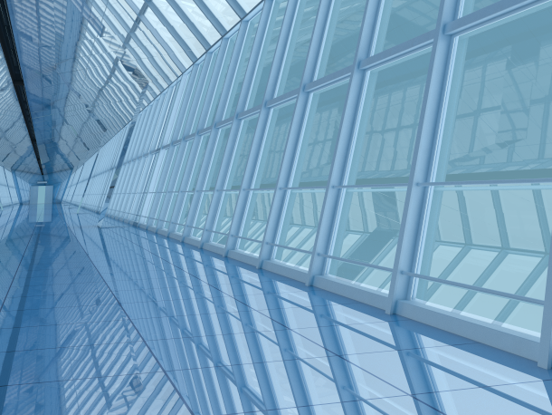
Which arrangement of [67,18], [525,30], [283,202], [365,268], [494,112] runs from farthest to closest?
[525,30], [494,112], [365,268], [67,18], [283,202]

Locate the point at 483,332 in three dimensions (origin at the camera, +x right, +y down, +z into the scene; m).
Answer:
(1.27, 0.71, 5.23)

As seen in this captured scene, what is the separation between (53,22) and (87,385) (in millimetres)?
9326

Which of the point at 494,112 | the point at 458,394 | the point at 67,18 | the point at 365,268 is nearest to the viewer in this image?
the point at 458,394

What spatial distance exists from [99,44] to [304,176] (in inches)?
480

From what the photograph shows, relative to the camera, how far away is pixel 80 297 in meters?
7.98

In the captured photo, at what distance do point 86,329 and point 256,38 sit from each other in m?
9.12

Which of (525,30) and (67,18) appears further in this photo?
(525,30)

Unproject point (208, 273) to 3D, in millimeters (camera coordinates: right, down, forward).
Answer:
(-806, 724, 9910)

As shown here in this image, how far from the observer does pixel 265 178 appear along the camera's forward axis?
25.4 metres

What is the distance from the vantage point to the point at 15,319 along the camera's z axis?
22.1ft

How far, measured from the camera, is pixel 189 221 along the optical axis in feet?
52.9

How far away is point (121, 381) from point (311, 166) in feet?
74.9

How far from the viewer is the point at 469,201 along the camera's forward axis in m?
36.7

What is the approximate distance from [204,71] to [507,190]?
2297 centimetres

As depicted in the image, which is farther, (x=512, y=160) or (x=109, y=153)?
(x=109, y=153)

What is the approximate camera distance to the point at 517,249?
3932cm

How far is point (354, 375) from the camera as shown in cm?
449

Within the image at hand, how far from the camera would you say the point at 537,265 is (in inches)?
1589

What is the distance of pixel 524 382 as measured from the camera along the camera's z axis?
423 centimetres

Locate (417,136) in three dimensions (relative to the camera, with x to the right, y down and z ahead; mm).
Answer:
(1177, -571, 6555)

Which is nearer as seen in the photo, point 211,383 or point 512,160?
point 211,383

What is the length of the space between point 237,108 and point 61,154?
47.7m
